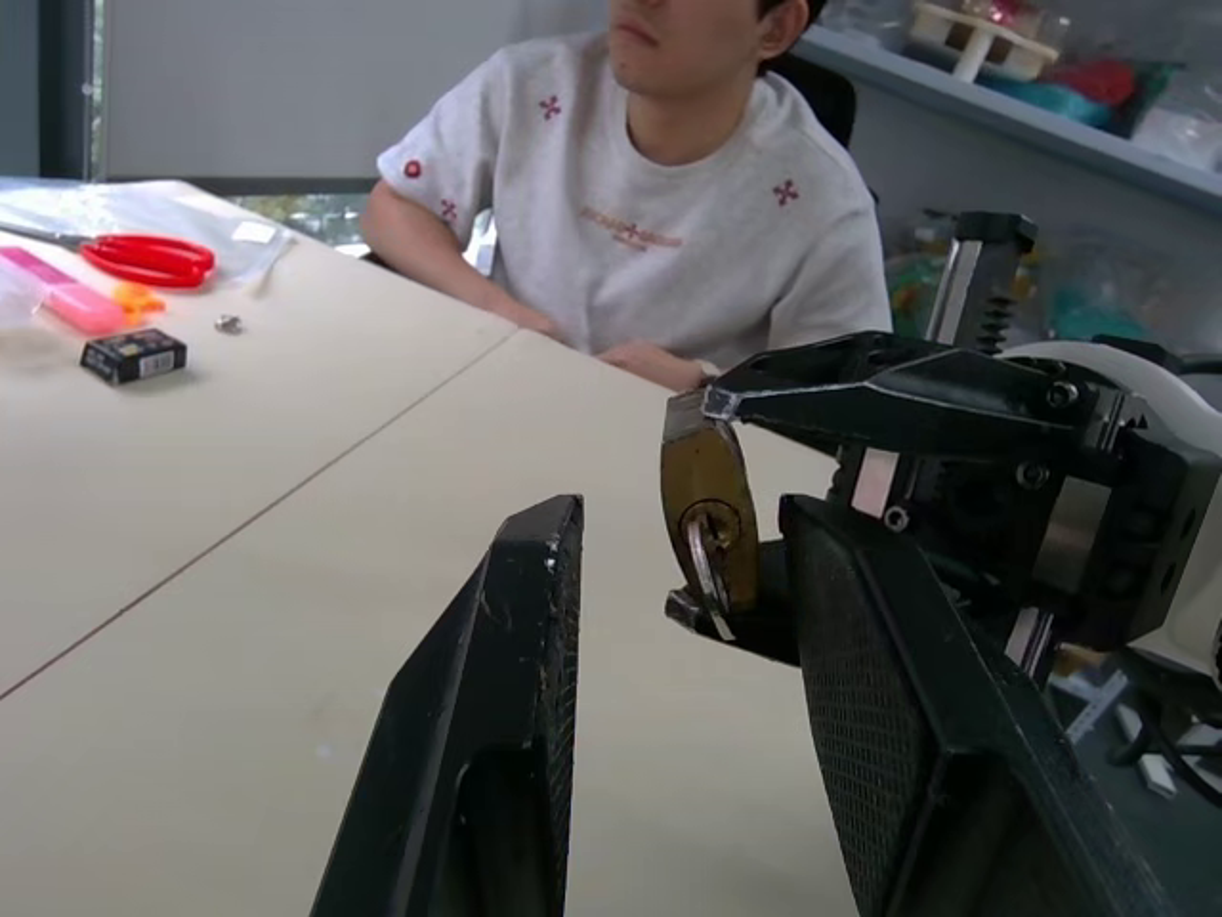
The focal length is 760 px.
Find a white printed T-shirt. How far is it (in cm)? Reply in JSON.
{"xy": [739, 253], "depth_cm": 82.0}
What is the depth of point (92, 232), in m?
0.56
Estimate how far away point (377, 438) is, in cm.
45.0
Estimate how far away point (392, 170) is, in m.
0.88
